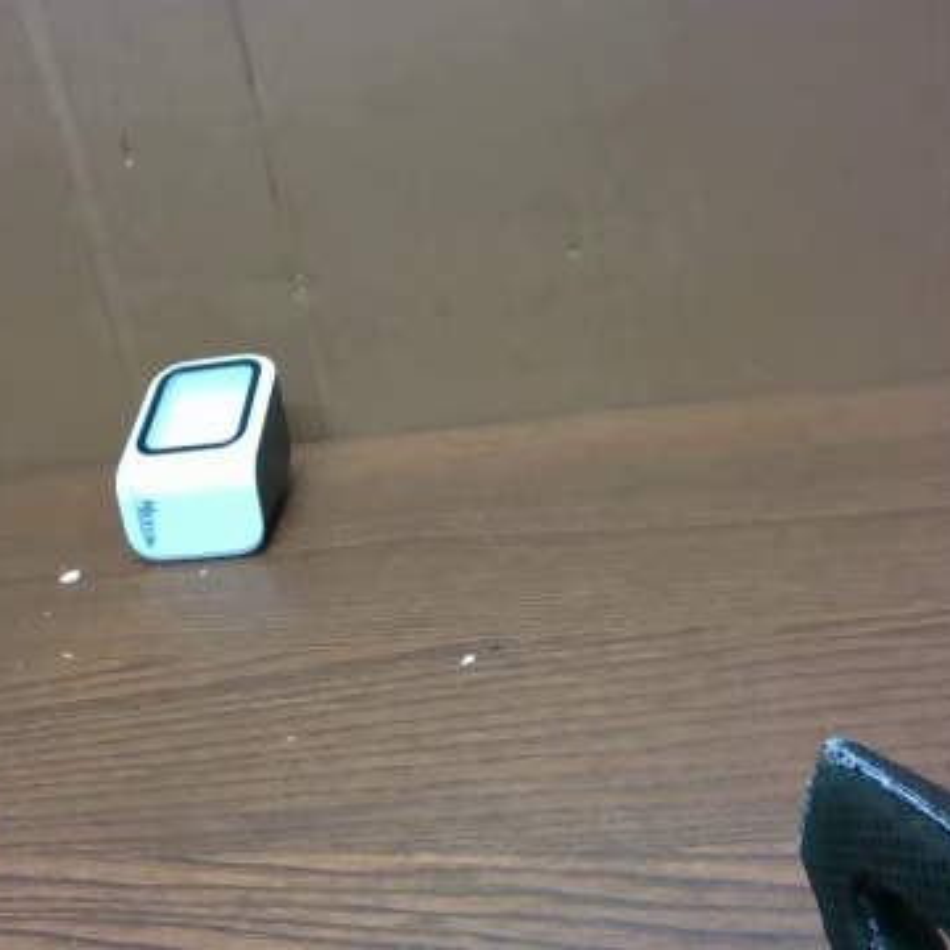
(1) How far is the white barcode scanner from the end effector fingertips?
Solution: 424 millimetres
